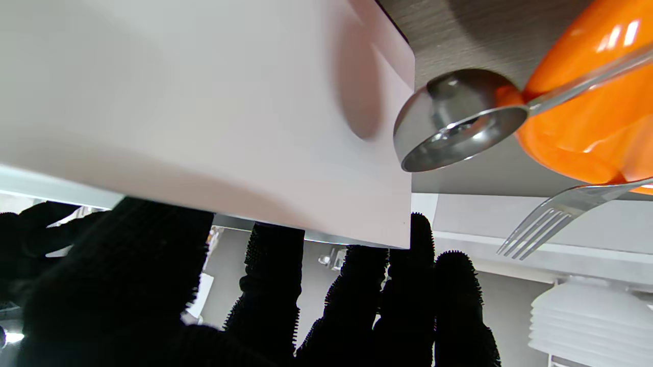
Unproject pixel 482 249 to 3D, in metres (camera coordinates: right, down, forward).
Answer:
(0.211, 0.071, 0.358)

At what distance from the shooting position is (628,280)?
0.272 metres

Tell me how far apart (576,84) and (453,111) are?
27mm

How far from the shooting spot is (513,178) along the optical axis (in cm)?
29.1

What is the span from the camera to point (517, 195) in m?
0.353

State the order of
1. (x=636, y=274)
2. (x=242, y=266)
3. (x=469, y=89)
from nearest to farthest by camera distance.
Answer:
(x=469, y=89), (x=636, y=274), (x=242, y=266)

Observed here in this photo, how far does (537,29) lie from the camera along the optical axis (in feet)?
0.364

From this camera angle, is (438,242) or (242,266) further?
(242,266)

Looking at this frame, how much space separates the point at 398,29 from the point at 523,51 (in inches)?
2.23

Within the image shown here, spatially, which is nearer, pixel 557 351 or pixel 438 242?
pixel 557 351

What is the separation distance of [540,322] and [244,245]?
54.1 centimetres

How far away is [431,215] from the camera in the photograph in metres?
0.414

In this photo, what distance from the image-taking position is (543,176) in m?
0.267

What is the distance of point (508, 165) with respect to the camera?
25.8 cm

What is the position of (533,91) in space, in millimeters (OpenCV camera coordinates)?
(49, -23, 62)

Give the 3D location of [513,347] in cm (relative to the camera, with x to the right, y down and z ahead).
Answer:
(23.0, 18.1, 32.7)

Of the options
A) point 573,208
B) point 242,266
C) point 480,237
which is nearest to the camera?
point 573,208

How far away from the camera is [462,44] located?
12.6cm

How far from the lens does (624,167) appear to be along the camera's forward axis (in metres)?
0.107

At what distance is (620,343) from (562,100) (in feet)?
1.181

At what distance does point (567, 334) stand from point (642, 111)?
30.5cm
